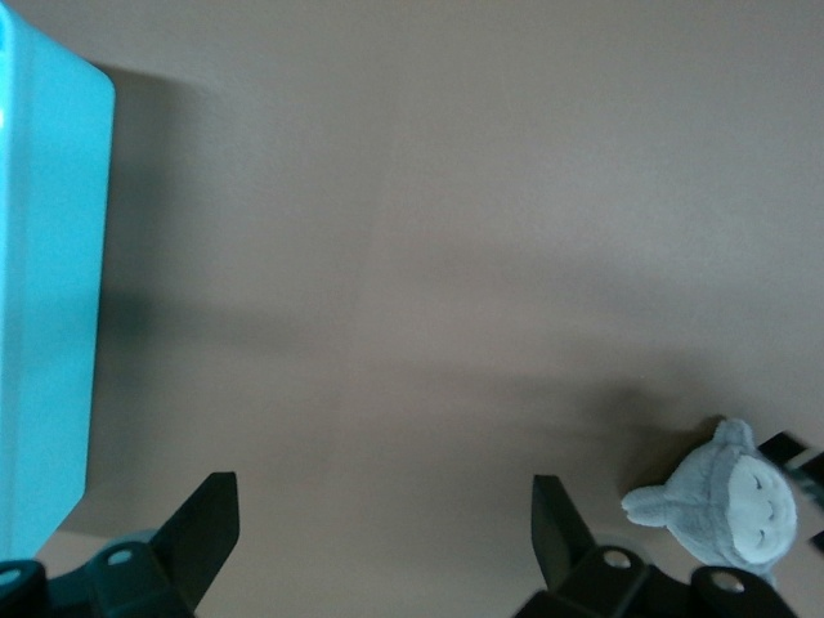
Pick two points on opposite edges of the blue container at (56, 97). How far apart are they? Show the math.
Physical size ≈ 29.1 cm
Edge pixels: (57, 44), (57, 527)
Apparent size = 527 - 44 = 483 px
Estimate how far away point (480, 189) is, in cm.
33.3
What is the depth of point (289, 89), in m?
0.312
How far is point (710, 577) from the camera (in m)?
0.100
